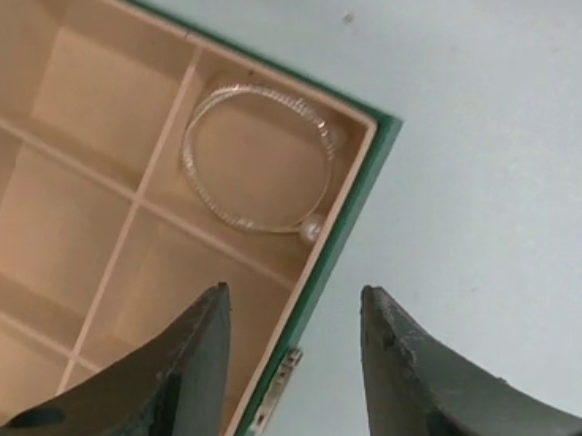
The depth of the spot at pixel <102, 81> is 293 millimetres.
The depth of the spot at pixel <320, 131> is 263 millimetres.
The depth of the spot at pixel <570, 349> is 262 millimetres.
